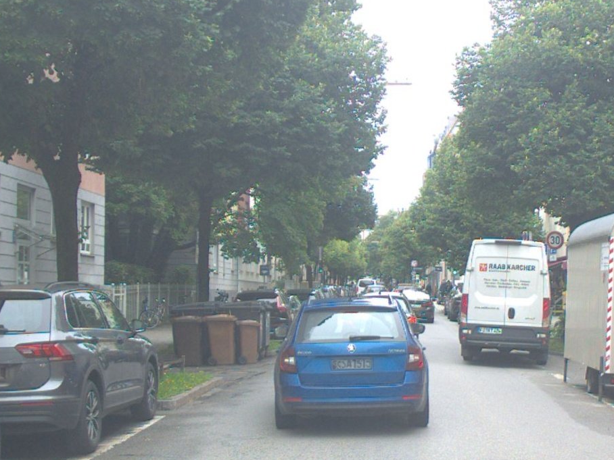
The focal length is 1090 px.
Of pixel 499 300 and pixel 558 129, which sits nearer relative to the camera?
pixel 499 300

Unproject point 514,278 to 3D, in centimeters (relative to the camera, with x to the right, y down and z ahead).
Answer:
(451, 100, 2345)

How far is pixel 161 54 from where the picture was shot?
15662mm

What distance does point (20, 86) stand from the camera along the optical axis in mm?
15816

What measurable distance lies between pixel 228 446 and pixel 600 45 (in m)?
21.5

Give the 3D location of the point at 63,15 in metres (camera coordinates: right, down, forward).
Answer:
(-2.85, -2.40, 13.19)

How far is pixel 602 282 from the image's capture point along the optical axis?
16.6 m

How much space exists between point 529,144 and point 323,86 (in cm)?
626

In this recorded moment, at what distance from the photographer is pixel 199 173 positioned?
93.6 ft

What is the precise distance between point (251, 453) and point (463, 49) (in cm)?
2359

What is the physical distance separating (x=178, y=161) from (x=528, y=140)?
910cm

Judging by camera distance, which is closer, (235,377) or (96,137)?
(96,137)

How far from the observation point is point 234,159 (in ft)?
87.2

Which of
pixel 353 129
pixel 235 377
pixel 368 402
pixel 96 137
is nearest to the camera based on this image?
pixel 368 402

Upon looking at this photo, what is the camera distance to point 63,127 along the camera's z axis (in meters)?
17.4

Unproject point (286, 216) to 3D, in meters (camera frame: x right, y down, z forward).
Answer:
(-0.84, -0.52, 45.00)

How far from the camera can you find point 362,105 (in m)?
27.9

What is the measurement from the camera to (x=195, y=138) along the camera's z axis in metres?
25.4

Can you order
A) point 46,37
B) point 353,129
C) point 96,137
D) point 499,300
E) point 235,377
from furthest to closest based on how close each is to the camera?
point 353,129, point 499,300, point 235,377, point 96,137, point 46,37

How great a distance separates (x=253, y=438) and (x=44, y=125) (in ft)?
23.0

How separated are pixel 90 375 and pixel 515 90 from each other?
68.4 feet

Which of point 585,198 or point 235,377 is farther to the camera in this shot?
point 585,198

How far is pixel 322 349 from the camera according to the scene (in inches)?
446
